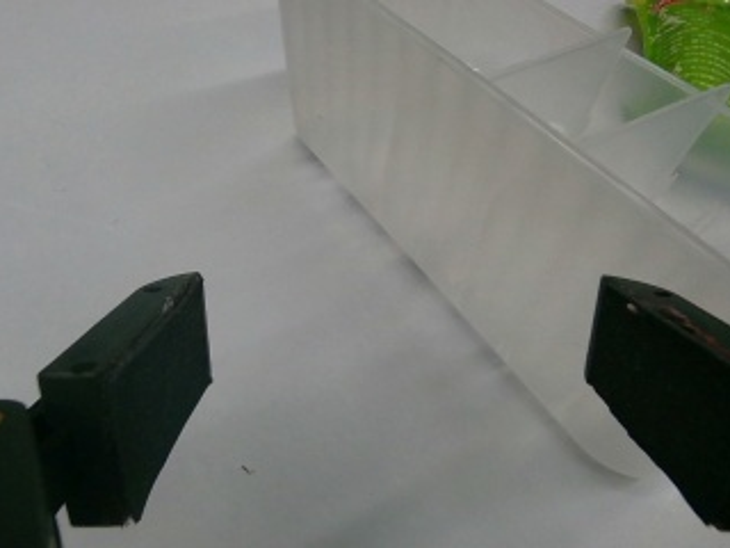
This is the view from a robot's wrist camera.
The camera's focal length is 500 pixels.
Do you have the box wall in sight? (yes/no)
Yes.
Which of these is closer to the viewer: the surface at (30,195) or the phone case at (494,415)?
Not in frame.
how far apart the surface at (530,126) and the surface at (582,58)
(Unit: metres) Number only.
0.122
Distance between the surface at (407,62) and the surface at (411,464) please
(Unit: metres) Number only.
0.125
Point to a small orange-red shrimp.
Small orange-red shrimp not visible.
